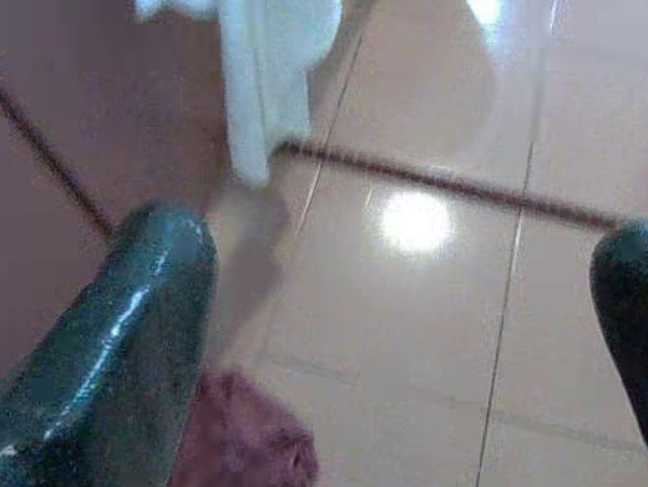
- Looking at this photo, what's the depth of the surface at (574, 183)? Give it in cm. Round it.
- Looks like 82 cm.
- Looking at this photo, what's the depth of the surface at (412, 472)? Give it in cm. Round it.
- Looks like 68 cm.
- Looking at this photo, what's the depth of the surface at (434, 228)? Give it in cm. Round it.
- Looks like 80 cm.
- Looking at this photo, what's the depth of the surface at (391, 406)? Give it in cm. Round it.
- Looks like 71 cm.
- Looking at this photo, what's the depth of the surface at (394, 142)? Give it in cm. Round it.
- Looks like 84 cm.
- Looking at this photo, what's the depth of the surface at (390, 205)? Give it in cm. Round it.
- Looks like 82 cm.
